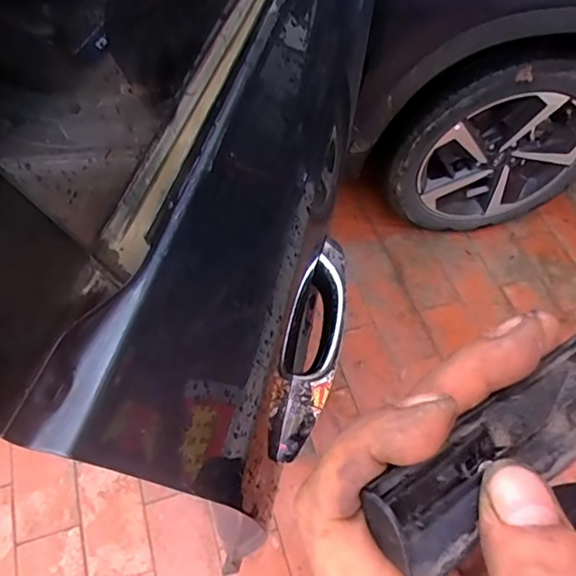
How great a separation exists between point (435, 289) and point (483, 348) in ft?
5.299

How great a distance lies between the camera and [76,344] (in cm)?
22.8

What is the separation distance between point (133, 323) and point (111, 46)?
4.315 ft

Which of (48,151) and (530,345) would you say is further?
(48,151)

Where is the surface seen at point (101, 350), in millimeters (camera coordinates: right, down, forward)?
(-85, 28, 234)

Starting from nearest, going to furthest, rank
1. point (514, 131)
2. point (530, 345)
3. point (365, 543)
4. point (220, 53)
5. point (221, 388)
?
1. point (365, 543)
2. point (530, 345)
3. point (221, 388)
4. point (220, 53)
5. point (514, 131)

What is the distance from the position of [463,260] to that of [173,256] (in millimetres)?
1636

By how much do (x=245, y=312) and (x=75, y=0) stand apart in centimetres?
127.9

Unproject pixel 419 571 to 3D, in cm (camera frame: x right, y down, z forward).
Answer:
(3.2, 6.8, 12.4)

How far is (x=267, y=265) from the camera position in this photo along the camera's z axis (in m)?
0.341

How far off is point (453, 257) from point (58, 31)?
1.354m

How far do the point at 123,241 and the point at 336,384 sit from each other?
1252mm

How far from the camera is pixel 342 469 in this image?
0.129 meters

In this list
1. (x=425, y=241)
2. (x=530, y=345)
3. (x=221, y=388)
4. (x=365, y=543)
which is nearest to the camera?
(x=365, y=543)

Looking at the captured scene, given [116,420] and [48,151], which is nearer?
[116,420]

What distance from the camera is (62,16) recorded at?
1265 mm

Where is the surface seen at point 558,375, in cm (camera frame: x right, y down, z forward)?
(8.3, 2.7, 15.7)

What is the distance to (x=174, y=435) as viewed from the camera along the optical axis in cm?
24.9

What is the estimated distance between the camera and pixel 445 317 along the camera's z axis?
1.637 m

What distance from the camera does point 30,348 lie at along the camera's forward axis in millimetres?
203

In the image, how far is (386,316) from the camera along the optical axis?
1.622 m

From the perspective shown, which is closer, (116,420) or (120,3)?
(116,420)

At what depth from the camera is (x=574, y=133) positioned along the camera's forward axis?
1.509 m
